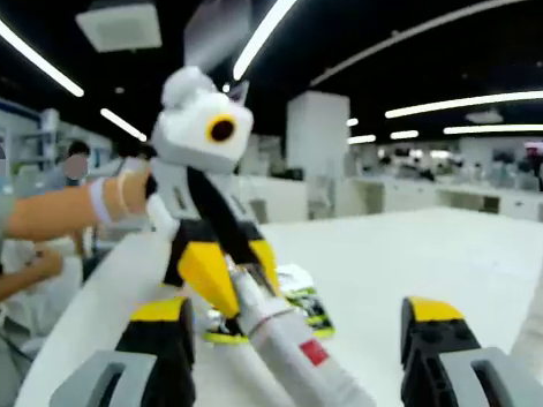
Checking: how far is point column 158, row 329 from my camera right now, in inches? 3.1
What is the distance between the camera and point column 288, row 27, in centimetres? 279.4
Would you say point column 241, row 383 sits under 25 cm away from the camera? Yes
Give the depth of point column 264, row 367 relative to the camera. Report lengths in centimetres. 15.9
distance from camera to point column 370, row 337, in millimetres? 184
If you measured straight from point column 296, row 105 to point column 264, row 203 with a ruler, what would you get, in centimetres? 335.4
